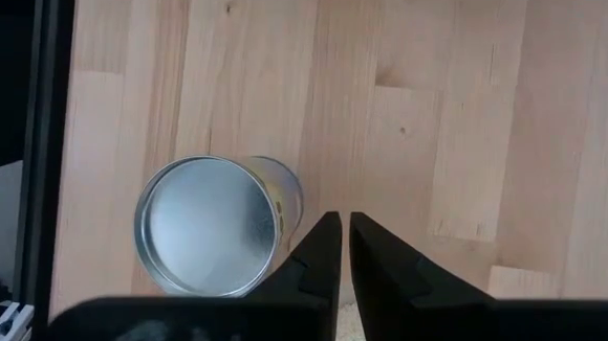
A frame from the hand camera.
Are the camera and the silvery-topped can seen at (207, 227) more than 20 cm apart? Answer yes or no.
no
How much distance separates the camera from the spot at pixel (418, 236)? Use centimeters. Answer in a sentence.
The depth is 23.3 cm.
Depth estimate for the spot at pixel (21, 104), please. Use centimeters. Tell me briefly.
Approximately 28.0 cm.
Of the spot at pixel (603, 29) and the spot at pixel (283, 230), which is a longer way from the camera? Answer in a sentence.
My answer is the spot at pixel (603, 29).
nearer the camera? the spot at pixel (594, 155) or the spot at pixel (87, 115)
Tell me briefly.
The spot at pixel (594, 155), by the look of it.
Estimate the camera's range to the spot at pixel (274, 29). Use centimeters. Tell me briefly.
24.4 cm or so.
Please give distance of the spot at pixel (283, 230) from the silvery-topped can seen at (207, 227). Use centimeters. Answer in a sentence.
It's about 3.5 cm.
